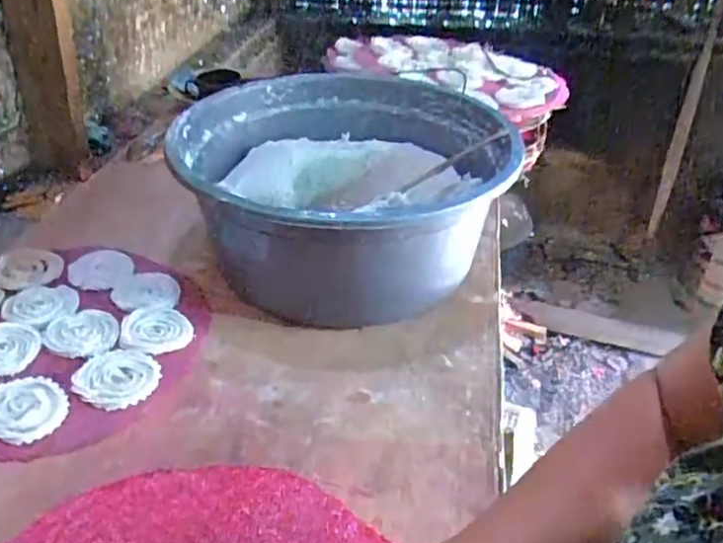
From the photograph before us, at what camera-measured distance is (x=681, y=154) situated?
2268 mm

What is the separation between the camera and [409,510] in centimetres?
53.8

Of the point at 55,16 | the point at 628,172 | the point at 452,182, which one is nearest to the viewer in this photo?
the point at 452,182

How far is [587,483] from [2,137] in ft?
3.479

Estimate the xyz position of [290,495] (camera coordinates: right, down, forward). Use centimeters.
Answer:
(-5.9, 18.6, 52.7)

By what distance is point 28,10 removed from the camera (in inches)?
40.32

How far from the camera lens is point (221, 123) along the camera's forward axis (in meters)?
0.835

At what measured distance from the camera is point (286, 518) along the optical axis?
20.11 inches

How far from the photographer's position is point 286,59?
2326 mm

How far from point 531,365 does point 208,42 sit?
1.424m

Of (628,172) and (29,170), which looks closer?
(29,170)

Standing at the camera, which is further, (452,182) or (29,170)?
(29,170)

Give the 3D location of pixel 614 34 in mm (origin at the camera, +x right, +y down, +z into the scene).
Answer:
(846, -795, 2173)

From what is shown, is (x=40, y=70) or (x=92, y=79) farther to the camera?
(x=92, y=79)

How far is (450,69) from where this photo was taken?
1062 mm

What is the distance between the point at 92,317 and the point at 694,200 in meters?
2.216

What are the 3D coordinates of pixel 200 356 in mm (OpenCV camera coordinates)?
(-173, 91, 676)

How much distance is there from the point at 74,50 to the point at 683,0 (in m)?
2.012

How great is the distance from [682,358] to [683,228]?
2.135 metres

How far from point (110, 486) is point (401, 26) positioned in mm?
2078

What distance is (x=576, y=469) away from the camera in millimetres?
414

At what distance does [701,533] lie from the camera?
25.4 centimetres

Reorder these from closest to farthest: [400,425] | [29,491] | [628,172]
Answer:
[29,491] → [400,425] → [628,172]
